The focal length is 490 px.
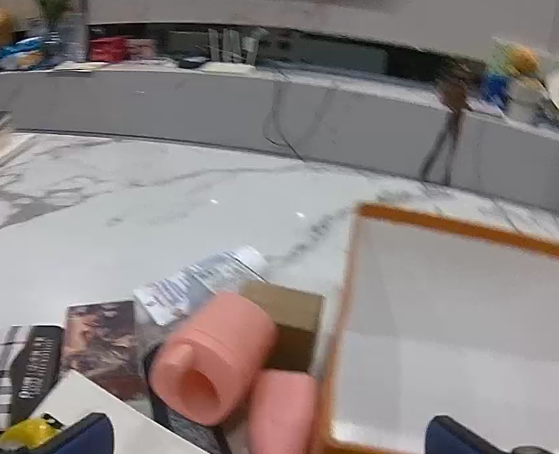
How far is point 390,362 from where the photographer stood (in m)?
0.37

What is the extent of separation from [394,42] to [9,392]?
1980mm

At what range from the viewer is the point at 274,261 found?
1.626ft

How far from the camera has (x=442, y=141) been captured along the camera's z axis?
1.81m

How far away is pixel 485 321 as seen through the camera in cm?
37.0

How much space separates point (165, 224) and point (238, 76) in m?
1.47

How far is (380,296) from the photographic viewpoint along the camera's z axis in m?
0.38

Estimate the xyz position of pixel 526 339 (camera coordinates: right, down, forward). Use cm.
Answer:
(20.9, 8.8, 36.9)

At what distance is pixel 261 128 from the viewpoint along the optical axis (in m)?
1.96

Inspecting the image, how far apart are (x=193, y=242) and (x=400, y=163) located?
1.51m

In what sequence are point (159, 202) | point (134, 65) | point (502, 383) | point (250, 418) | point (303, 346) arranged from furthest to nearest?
1. point (134, 65)
2. point (159, 202)
3. point (502, 383)
4. point (303, 346)
5. point (250, 418)

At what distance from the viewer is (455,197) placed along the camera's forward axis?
69.5 cm

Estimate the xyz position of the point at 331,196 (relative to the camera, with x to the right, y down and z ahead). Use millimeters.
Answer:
(68, -41, 650)

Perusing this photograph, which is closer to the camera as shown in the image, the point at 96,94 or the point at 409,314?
the point at 409,314

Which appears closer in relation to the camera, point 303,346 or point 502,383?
point 303,346

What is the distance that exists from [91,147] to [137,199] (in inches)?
9.72

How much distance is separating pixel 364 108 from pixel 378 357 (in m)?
1.59

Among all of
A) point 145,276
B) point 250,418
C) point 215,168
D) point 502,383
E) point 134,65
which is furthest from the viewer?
point 134,65

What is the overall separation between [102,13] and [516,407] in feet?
7.91

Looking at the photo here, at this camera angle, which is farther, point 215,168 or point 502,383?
point 215,168

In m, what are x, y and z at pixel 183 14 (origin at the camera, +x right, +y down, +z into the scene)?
(-0.428, -0.986, 2.072)

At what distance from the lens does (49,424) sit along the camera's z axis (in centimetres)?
22.8

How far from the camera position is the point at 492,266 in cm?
34.7
